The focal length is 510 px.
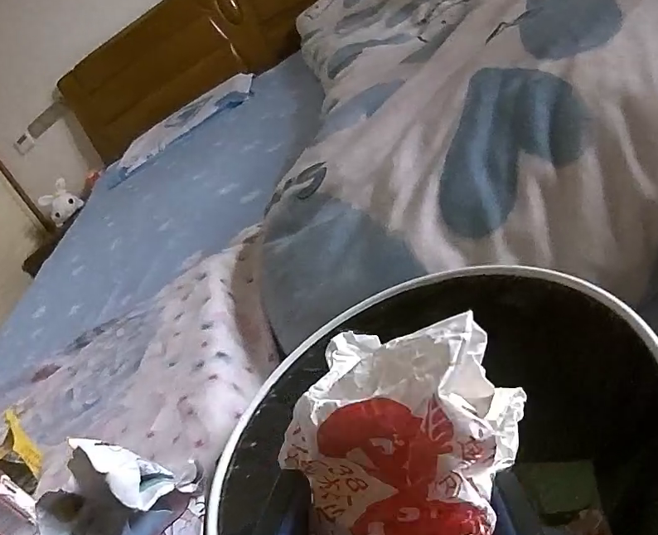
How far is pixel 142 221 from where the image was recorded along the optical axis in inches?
45.86

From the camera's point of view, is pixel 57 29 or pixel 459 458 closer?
pixel 459 458

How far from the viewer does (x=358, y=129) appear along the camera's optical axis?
45.7 cm

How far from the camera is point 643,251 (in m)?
0.26

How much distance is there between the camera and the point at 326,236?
1.188 feet

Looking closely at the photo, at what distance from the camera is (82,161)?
7.758 feet

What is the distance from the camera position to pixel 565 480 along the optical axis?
0.24m

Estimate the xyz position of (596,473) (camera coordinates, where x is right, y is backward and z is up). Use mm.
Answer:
(144, -232, -108)

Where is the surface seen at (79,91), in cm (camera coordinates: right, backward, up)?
(-119.7, -214.8, 87.5)

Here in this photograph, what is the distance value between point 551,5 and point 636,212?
0.27 metres

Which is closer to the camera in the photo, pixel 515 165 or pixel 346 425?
pixel 346 425

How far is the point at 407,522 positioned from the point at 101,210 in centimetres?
176.8

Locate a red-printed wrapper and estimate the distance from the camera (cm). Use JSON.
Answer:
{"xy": [405, 472], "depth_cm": 9.1}

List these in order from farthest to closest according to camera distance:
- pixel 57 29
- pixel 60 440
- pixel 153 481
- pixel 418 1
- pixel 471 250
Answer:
pixel 57 29
pixel 418 1
pixel 60 440
pixel 471 250
pixel 153 481

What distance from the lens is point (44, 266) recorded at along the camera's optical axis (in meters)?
1.52

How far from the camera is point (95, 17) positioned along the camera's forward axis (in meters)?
2.02

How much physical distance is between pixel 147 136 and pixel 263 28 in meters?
0.68

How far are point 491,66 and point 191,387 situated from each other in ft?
1.09
